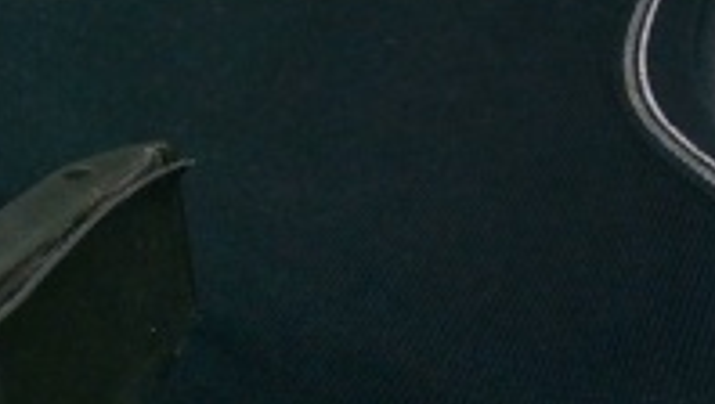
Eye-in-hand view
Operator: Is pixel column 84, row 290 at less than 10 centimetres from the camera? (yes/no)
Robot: Yes
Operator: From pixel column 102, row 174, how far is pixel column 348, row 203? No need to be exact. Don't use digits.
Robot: Twelve centimetres
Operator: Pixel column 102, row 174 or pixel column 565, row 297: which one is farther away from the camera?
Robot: Pixel column 565, row 297
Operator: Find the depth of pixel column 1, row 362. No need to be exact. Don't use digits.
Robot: Seven centimetres
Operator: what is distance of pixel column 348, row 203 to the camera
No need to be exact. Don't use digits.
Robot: Twenty centimetres
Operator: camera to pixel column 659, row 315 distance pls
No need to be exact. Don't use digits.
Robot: Sixteen centimetres
